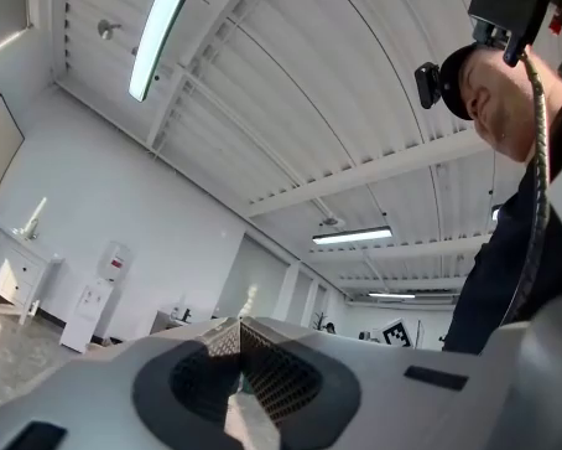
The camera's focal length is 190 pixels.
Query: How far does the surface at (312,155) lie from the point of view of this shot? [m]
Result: Approx. 2.14 m
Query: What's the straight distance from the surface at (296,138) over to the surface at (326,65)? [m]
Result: Approx. 0.81 m
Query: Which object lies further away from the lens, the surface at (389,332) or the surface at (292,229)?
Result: The surface at (292,229)
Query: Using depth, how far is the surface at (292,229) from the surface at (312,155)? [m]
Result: Approx. 1.83 m
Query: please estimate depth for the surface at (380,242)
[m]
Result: Approx. 3.32 m
